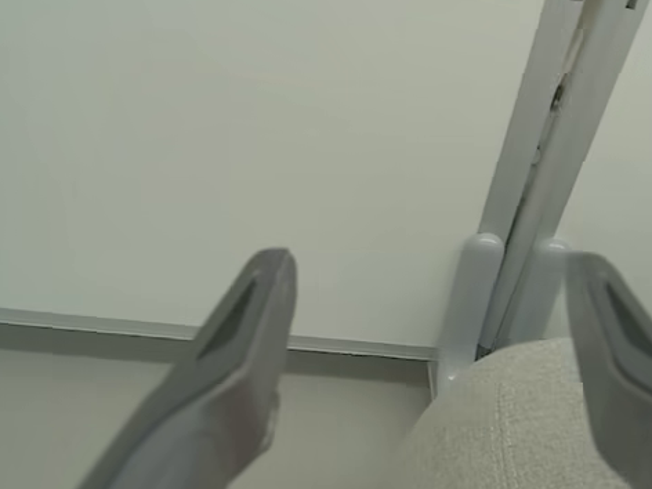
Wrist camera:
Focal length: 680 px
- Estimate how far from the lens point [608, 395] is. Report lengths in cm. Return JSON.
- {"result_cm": 8.4}
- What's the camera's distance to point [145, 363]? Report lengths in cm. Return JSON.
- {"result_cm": 76.8}
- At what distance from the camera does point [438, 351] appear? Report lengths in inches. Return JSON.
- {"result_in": 28.3}
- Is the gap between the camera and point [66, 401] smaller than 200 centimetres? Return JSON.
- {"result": true}
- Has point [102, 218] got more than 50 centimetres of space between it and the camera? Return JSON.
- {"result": true}
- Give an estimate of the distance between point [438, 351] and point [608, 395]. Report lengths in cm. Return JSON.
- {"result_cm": 64.8}
